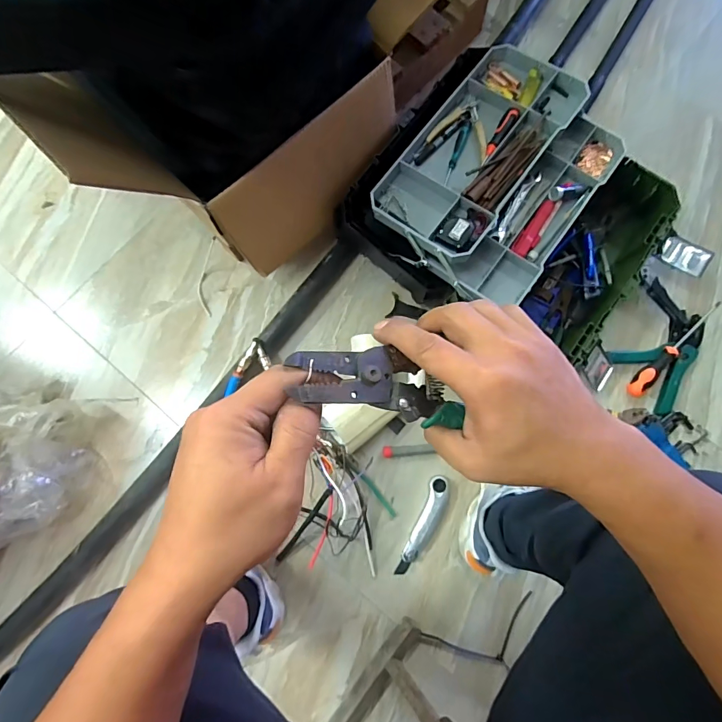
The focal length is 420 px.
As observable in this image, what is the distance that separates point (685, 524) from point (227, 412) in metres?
0.239

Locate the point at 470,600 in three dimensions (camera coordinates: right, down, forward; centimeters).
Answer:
(18.6, 40.9, 71.8)

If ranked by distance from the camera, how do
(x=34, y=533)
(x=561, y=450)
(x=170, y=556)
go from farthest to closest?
(x=34, y=533) → (x=561, y=450) → (x=170, y=556)

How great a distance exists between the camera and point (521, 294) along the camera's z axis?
67.1 cm

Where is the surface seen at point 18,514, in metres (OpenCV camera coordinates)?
(-0.520, 0.233, 0.638)

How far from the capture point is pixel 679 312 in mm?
809

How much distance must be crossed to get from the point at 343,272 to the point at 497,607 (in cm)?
66.2

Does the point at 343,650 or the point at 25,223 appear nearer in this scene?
the point at 343,650

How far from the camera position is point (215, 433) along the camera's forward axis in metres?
0.202

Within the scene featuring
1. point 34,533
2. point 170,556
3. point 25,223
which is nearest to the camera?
point 170,556

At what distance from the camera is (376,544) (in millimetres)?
726

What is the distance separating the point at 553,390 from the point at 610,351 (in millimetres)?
734

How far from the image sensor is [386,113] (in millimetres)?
692

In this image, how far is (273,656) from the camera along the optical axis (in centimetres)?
70.4

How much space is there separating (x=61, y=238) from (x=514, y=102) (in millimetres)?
894

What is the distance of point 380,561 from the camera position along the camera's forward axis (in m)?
0.721

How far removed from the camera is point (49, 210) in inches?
33.81

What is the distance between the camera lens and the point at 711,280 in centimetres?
84.0

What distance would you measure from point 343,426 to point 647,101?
0.995 m

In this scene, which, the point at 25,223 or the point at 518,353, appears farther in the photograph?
the point at 25,223

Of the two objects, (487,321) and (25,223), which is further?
(25,223)

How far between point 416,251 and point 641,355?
48.8cm

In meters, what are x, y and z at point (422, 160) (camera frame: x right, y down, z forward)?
(0.101, -0.329, 0.691)
